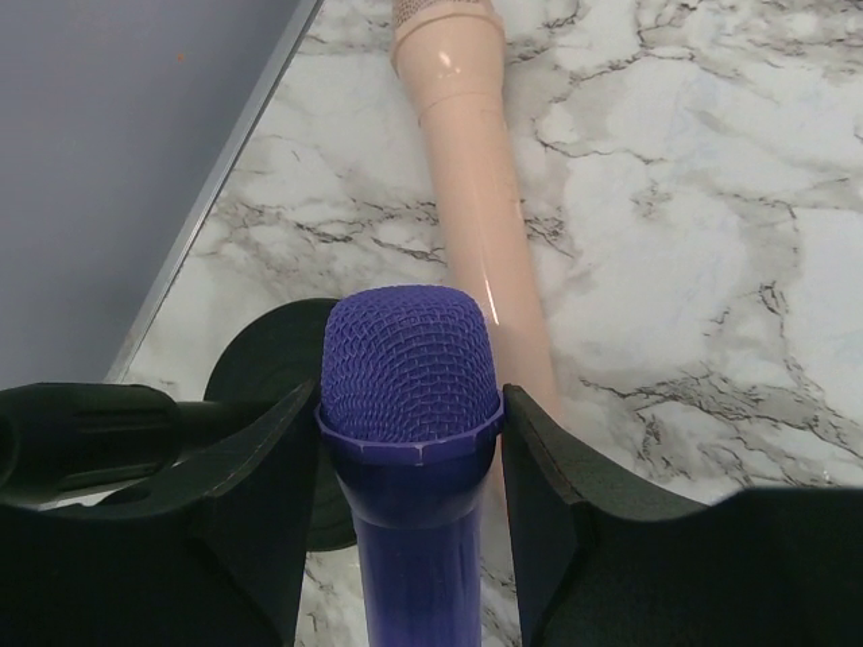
Rotating the picture 90 degrees counterclockwise, which would sit farther right, the beige mic at (x=448, y=47) or the purple mic at (x=411, y=405)?
Answer: the purple mic
Switching sharp focus from the beige mic at (x=448, y=47) to the purple mic at (x=411, y=405), should the focus distance move nearer or farther?
Answer: nearer
If you scatter-plot the objects' pixel coordinates on matplotlib's default y-up axes without inverting them, which of the purple mic at (x=411, y=405) or the beige mic at (x=448, y=47) is plotted higher?
Answer: the purple mic
If an ultrasonic sensor beside the lens pinged both, which echo would return first: the beige mic at (x=448, y=47) or the purple mic at (x=411, y=405)?
Answer: the purple mic
